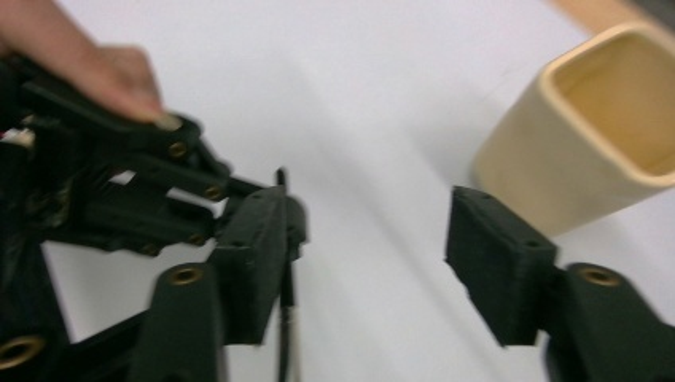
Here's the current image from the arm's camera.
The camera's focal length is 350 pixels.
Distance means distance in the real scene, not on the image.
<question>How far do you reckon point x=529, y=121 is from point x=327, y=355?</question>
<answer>18.8 cm</answer>
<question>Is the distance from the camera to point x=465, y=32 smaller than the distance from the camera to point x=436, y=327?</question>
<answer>No</answer>
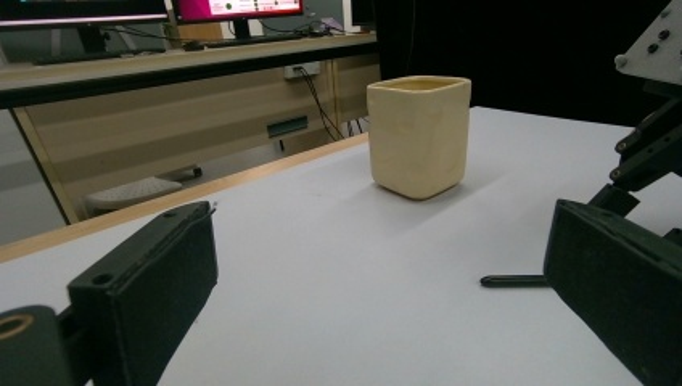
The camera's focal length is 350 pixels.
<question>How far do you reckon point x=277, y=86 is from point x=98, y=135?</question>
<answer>70.0 cm</answer>
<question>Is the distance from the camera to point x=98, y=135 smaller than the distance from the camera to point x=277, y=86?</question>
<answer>Yes</answer>
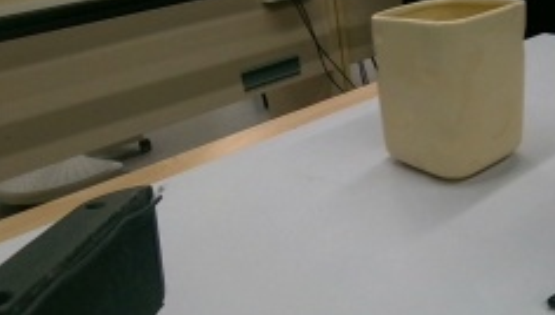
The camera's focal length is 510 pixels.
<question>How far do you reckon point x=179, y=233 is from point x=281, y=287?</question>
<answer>10.2 cm</answer>
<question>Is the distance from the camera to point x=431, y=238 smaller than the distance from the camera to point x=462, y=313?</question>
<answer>No</answer>
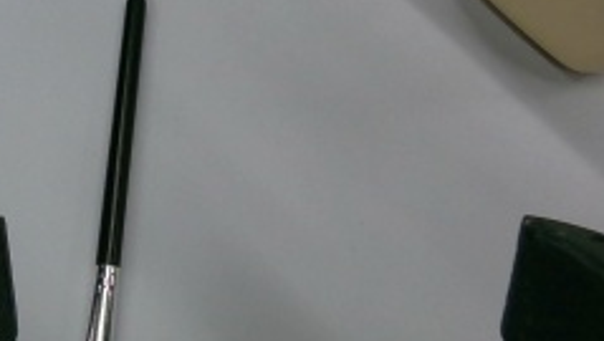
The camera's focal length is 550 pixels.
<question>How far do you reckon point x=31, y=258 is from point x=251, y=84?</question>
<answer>9.3 cm</answer>
